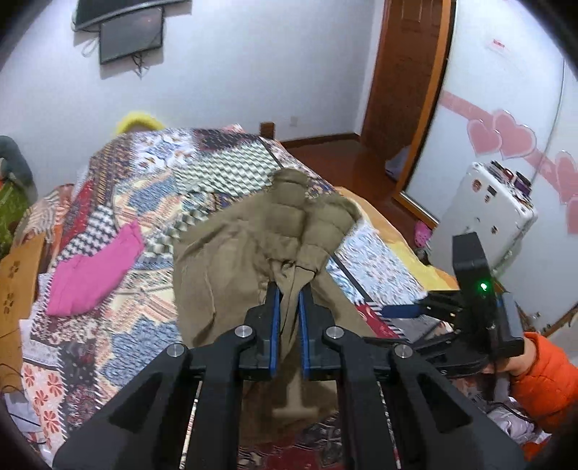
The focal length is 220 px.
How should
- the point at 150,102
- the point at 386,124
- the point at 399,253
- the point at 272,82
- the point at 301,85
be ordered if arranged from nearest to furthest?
the point at 399,253
the point at 150,102
the point at 272,82
the point at 301,85
the point at 386,124

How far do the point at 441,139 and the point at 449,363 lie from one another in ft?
4.344

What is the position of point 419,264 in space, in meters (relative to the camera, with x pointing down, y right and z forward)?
(0.060, 0.247, 0.369)

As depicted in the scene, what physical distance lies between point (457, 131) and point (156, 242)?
1.402 meters

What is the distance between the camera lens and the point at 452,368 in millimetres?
111

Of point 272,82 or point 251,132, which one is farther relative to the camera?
point 251,132

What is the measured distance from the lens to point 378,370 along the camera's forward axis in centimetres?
6.1

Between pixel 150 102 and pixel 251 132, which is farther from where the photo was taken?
pixel 251 132

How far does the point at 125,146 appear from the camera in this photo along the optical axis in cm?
51.5

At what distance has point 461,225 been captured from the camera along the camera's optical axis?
77.9cm

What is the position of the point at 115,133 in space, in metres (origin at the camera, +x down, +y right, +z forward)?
(-0.628, -1.108, 0.974)

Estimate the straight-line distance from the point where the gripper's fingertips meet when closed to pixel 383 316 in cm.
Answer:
18.1

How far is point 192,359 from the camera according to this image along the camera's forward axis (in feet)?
0.213

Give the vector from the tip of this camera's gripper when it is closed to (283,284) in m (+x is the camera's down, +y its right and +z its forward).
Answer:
(-0.007, -0.003, -0.013)

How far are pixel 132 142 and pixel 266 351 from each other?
2.482 feet

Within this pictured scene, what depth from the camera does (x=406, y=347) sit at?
0.209 feet

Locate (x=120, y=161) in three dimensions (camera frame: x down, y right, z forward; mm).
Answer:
(-210, -497, 483)

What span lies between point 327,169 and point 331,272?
1522mm

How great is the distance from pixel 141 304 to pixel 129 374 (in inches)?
3.97

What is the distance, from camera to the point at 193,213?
0.370 m

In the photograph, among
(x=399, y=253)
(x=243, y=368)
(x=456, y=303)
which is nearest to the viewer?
(x=243, y=368)

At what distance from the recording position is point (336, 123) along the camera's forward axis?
204.6cm

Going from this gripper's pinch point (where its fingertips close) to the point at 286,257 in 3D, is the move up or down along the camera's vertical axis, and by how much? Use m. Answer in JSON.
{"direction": "up", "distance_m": 0.020}

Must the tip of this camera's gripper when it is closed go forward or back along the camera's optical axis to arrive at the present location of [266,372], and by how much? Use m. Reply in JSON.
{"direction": "back", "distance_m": 0.067}

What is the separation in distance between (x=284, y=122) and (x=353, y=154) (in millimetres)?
727

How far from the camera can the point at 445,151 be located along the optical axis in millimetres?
991

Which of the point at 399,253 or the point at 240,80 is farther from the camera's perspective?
the point at 240,80
